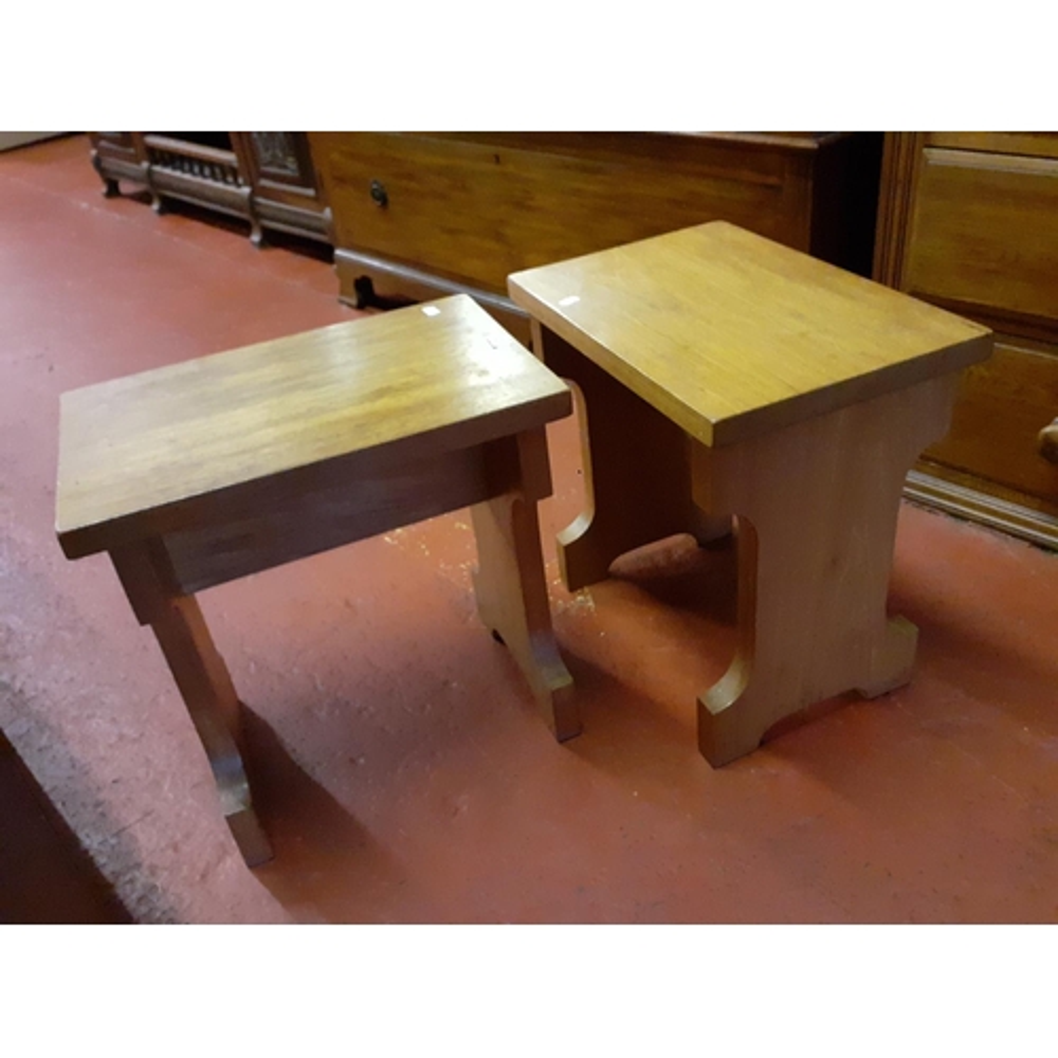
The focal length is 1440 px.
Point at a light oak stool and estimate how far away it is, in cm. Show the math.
Pixel: (316, 487)
Endpoints: (58, 534), (570, 411)
Span in pixels = sqrt((570 - 58)**2 + (534 - 411)**2) = 527 px
Physical span ~ 46.0 cm
Depth = focal length * physical span / span in pixels = 1440 * 46.0 / 527 = 125.7 cm
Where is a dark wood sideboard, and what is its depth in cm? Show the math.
Pixel: (576, 204)
Endpoints: (335, 216), (877, 183)
Span in pixels = sqrt((877 - 335)**2 + (216 - 183)**2) = 543 px
Physical span ~ 70.9 cm
Depth = focal length * physical span / span in pixels = 1440 * 70.9 / 543 = 188.0 cm
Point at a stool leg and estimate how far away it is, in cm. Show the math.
Pixel: (813, 561)
Endpoints: (754, 748), (864, 405)
Span in pixels = sqrt((864 - 754)**2 + (748 - 405)**2) = 360 px
Physical span ~ 32.0 cm
Depth = focal length * physical span / span in pixels = 1440 * 32.0 / 360 = 128.0 cm
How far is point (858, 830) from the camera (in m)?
1.301
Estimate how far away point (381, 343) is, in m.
1.339
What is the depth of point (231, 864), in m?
1.341
